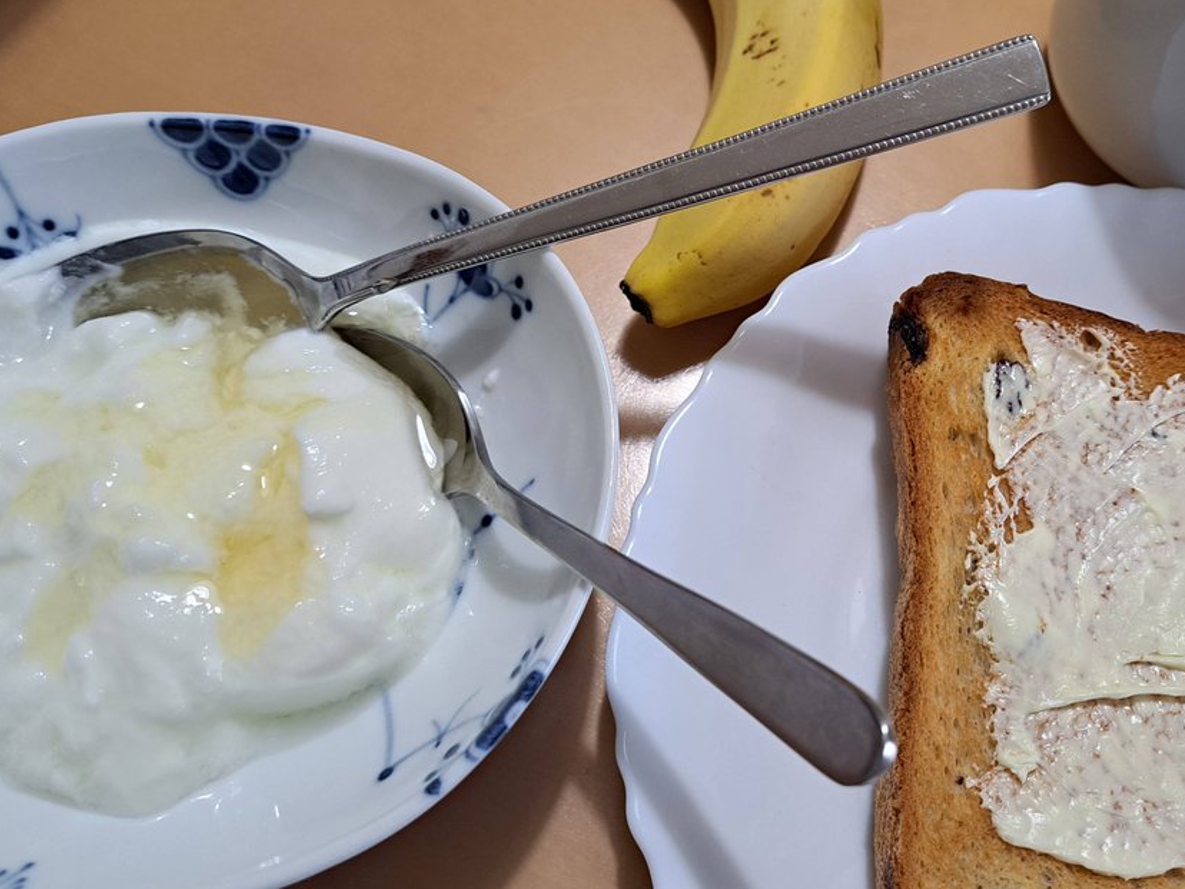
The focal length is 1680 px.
Let me know the depth of the spoon seen at (574, 209). Measure in cm. A rough figure will do.
=> 27 cm
Let me know the depth of pixel (1089, 696). Measure in cm. A rough figure will do.
=> 25 cm
Let me know the depth of pixel (1178, 239). Measure in cm. A rough figure will do.
=> 30 cm
Let me know the depth of pixel (992, 445). Measure in cm. A rough figure will do.
=> 27 cm
Let me know the depth of pixel (27, 792). Measure in cm. A rough figure will do.
=> 24 cm
